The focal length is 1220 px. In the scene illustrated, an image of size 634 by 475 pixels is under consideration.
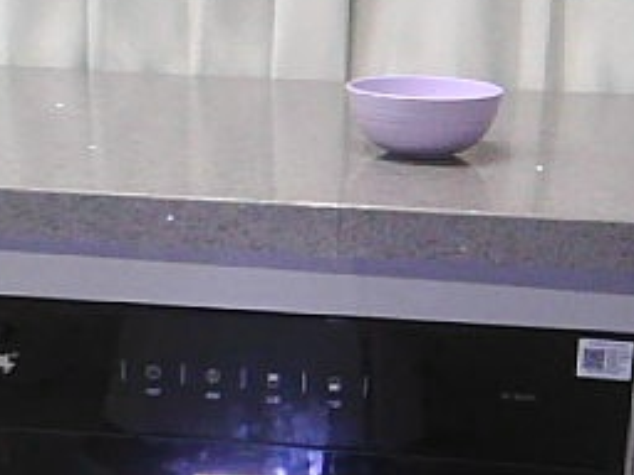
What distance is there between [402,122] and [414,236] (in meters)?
0.157

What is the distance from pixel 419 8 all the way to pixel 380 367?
0.678 metres

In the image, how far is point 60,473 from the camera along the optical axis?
3.173ft

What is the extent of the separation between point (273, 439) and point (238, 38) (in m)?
0.691

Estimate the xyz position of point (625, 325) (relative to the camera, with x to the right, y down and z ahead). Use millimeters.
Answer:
(221, 64, 882)

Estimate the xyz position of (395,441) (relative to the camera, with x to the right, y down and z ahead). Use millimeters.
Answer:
(59, 156, 927)

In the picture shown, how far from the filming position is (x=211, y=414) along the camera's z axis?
3.081 feet

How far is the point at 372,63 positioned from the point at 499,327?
0.665 m

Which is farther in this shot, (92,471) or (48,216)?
(92,471)

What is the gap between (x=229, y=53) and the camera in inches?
59.19

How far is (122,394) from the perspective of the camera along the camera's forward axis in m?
0.943

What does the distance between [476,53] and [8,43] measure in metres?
0.575

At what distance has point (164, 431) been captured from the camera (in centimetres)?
94.7

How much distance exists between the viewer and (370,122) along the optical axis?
40.04 inches

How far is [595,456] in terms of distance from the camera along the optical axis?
0.911 metres

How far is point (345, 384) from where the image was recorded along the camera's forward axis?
92.0 centimetres

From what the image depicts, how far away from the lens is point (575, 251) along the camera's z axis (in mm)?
857

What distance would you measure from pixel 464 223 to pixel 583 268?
89 millimetres

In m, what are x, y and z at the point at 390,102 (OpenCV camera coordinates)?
(0.058, -0.109, 0.992)
